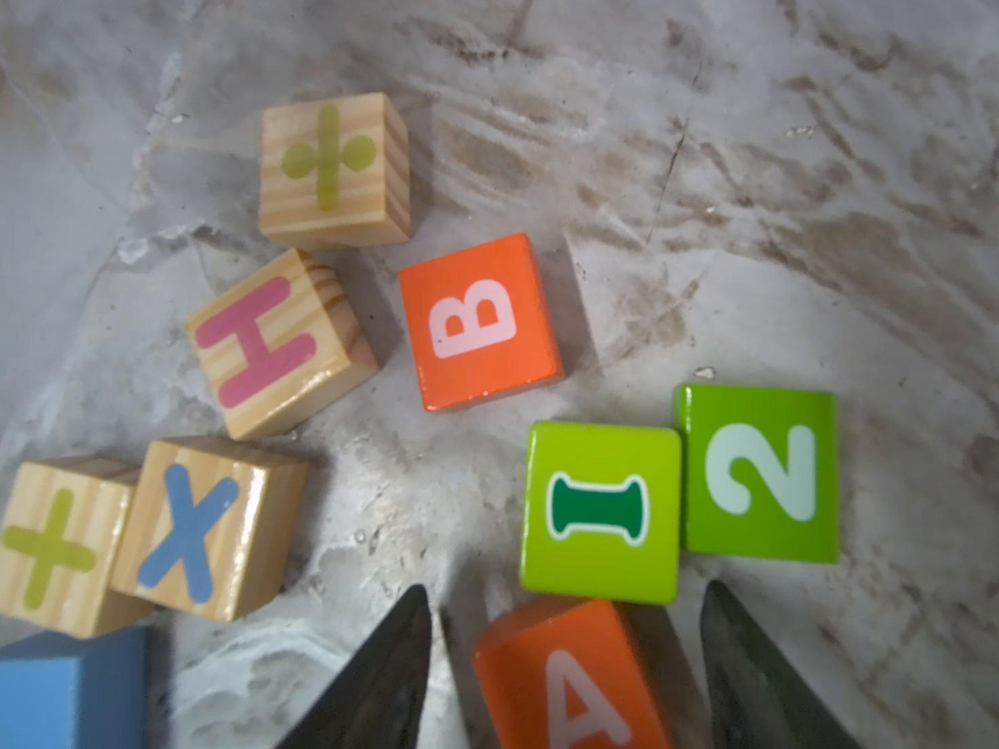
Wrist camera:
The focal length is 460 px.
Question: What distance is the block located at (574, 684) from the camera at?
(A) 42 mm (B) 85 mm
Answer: (B)

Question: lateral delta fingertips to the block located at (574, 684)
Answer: 1 mm to the right

